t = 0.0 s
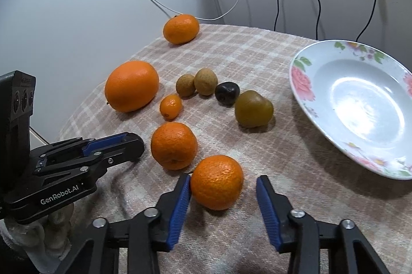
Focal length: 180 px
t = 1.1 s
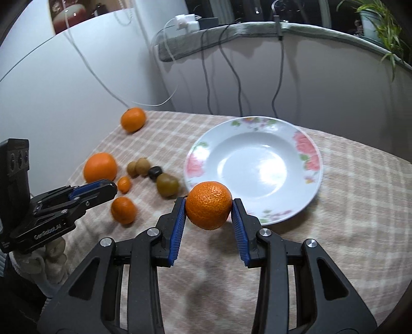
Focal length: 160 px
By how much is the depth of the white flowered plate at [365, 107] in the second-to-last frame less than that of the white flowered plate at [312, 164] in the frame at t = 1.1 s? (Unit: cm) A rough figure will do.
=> 3 centimetres
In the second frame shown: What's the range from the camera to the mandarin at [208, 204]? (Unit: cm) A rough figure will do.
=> Around 10 centimetres
